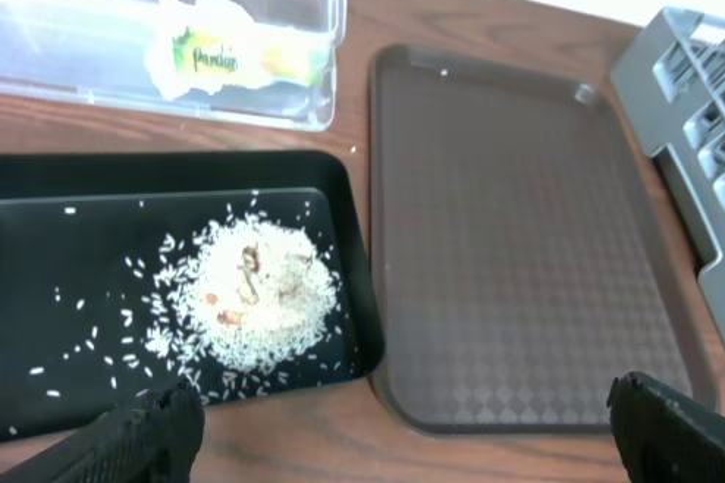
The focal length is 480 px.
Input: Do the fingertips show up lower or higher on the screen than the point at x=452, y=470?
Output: higher
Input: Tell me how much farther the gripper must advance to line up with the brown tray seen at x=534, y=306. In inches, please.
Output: about 10.8 inches
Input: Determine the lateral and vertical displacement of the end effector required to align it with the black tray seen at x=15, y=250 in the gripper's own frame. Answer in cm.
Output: left by 26.9 centimeters, then down by 8.4 centimeters
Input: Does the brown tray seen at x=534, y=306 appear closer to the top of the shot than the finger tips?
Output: yes
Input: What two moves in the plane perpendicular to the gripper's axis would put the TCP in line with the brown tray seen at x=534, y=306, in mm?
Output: right by 116 millimeters, then down by 169 millimeters
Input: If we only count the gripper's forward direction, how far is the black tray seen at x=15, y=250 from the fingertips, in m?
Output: about 0.217 meters
